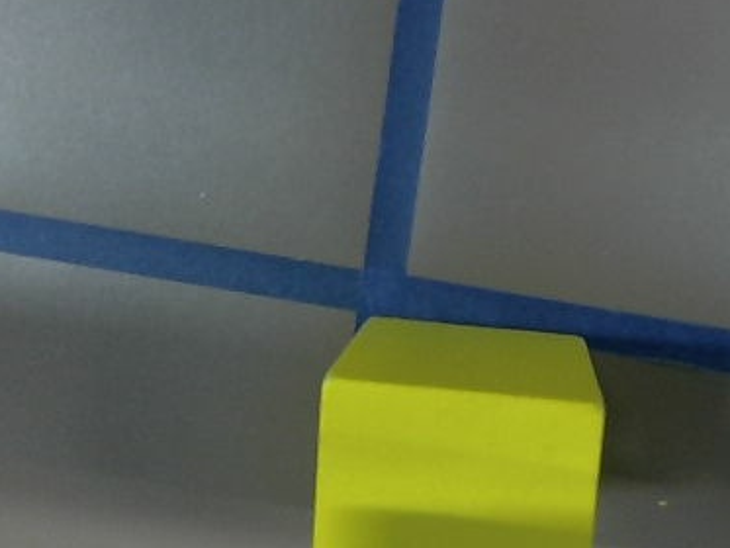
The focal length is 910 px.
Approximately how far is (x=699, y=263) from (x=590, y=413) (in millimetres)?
61

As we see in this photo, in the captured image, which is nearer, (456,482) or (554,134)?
(456,482)

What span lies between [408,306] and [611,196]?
52 millimetres

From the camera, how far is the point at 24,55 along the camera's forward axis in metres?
0.212

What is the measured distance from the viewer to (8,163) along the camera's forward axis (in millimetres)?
217

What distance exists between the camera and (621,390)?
0.200 m

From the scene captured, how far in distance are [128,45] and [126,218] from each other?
39 millimetres

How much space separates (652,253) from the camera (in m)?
0.195

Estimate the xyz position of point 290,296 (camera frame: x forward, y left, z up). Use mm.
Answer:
(210, 17, -5)

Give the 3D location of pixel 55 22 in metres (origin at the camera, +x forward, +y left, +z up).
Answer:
(0.210, 0.070, 0.057)

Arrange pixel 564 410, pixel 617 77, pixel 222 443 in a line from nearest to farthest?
pixel 564 410 < pixel 617 77 < pixel 222 443

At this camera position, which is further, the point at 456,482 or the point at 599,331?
the point at 599,331

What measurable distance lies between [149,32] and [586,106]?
0.323ft

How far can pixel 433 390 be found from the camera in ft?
0.505

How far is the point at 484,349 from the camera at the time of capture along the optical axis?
0.599ft

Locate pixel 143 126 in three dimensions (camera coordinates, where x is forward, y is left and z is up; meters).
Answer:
(0.210, 0.050, 0.034)

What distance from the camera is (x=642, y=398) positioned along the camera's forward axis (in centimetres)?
20.0

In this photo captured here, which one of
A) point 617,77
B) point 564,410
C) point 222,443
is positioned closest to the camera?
point 564,410

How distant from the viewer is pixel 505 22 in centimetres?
19.3

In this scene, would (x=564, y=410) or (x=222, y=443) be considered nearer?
(x=564, y=410)

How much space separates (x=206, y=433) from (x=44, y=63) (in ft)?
0.305

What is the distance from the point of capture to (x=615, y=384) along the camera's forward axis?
0.200 m
